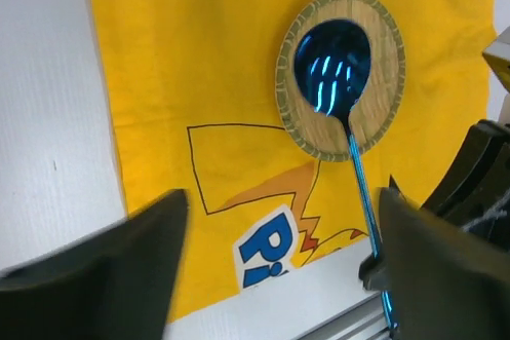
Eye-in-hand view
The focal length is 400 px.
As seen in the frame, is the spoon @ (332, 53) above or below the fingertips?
above
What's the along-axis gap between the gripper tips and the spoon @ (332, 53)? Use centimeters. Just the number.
25.3
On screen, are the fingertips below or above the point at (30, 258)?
above
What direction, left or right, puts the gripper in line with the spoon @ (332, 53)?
right
